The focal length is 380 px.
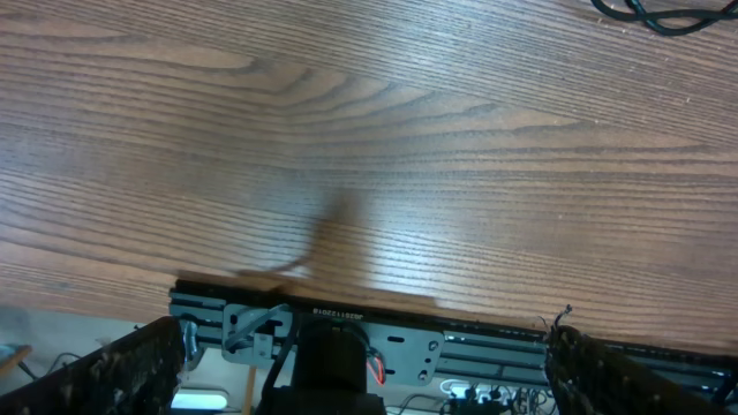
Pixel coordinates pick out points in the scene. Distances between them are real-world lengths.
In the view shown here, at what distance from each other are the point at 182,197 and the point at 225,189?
1.49 inches

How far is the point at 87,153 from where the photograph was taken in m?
0.298

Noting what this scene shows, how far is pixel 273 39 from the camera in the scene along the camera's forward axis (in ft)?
0.874

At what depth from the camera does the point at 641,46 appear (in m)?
0.271

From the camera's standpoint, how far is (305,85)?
279 mm

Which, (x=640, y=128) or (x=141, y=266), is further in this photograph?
(x=141, y=266)

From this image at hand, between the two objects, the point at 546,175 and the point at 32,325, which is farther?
the point at 32,325

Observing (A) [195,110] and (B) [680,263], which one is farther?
(B) [680,263]

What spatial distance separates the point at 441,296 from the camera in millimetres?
359

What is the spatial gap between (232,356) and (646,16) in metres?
0.435

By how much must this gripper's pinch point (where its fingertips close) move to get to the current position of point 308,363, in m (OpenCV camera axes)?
(-0.047, 0.085, 0.191)

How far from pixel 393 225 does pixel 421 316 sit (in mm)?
104

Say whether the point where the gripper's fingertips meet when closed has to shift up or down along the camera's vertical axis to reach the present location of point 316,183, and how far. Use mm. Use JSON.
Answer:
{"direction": "up", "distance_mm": 54}

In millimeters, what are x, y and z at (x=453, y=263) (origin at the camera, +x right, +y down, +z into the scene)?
(76, 51, 344)

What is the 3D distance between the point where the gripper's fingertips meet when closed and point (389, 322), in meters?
0.254

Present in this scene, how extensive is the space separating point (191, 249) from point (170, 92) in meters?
0.136

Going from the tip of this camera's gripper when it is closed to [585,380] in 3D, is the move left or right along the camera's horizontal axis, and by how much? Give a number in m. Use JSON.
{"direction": "right", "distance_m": 0.047}

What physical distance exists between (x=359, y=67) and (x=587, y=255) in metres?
0.263

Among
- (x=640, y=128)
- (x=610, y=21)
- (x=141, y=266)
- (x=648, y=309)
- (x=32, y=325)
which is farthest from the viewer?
(x=32, y=325)

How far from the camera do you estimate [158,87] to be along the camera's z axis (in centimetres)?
27.8

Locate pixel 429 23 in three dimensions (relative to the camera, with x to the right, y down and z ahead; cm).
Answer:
(4.1, -13.0, 26.3)

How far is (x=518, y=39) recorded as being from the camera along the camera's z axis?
268mm

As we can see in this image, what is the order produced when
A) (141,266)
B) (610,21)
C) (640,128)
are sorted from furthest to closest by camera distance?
(141,266) > (640,128) > (610,21)

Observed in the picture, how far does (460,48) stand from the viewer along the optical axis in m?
0.270

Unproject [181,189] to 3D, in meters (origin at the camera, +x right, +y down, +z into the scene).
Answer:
(-0.158, -0.016, 0.311)

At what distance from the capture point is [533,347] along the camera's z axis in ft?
1.202

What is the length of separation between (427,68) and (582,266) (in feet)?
0.766
